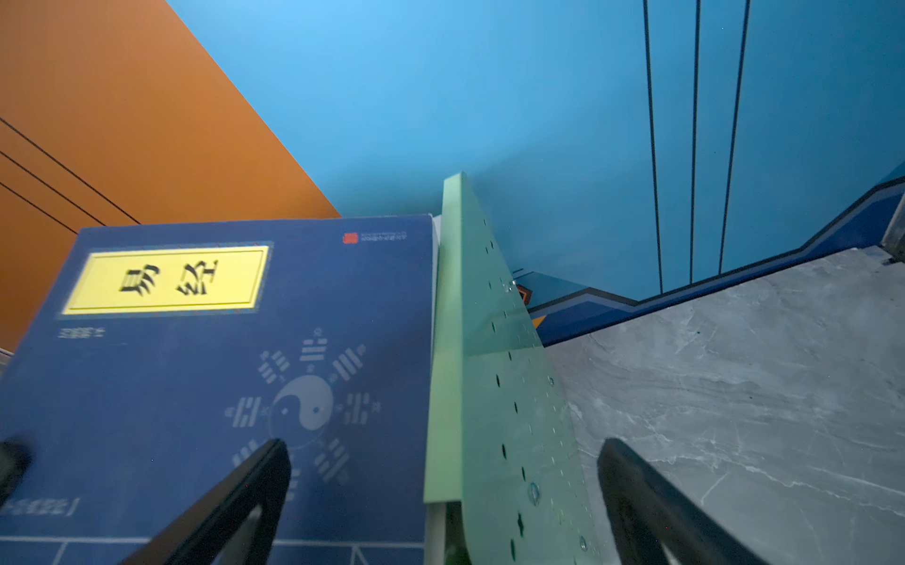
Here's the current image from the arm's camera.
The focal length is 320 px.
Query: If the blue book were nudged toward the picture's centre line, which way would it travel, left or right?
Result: right
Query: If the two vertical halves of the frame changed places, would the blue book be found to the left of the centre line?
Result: no
